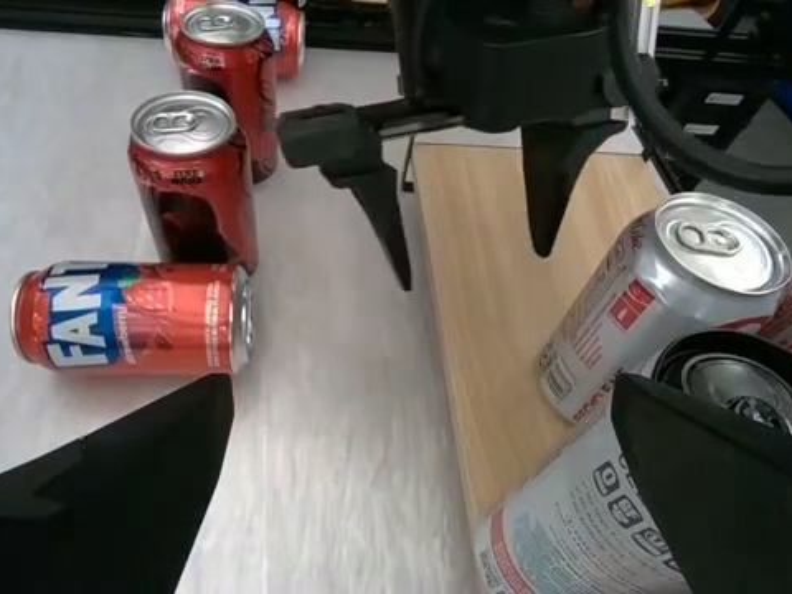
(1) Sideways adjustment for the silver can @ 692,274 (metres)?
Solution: right by 0.111
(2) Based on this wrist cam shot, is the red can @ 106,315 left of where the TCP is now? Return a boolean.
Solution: true
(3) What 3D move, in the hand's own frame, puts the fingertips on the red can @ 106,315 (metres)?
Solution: left by 0.149 / down by 0.047 / forward by 0.164
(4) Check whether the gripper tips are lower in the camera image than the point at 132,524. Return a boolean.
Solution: false
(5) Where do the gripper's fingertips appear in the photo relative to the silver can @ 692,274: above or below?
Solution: below
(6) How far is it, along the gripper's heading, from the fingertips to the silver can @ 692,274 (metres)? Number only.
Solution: 0.095
